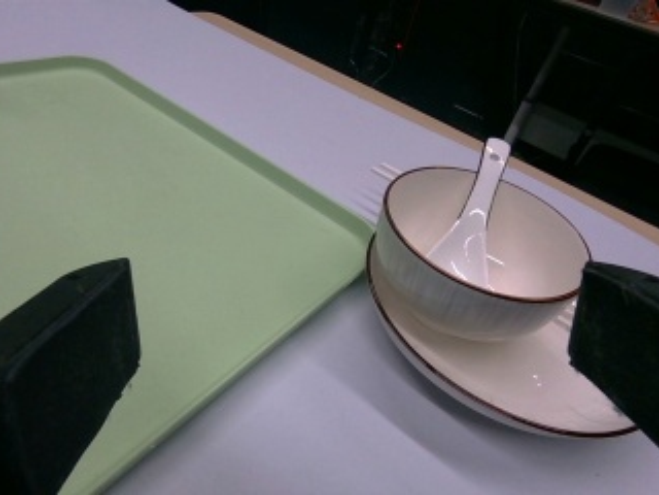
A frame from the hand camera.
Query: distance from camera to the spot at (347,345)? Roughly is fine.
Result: 25cm
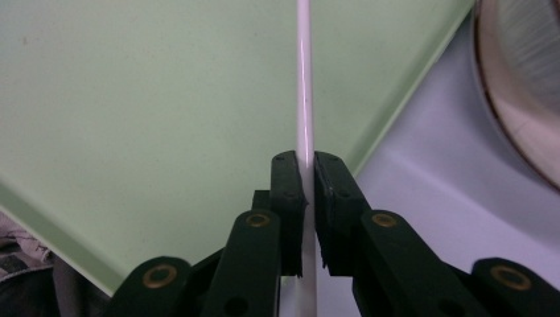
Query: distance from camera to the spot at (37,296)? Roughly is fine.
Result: 21cm
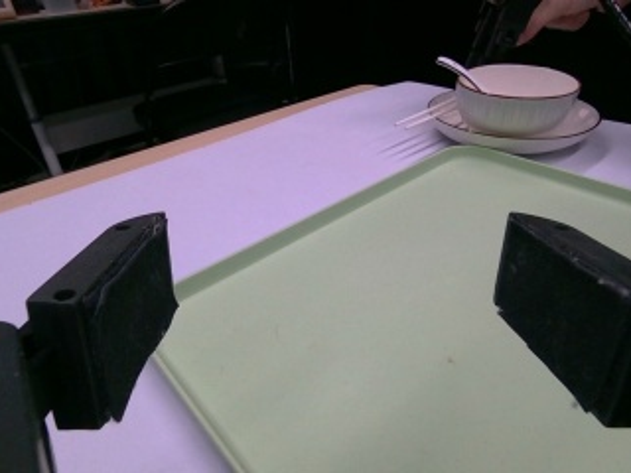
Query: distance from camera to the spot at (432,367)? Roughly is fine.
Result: 23cm
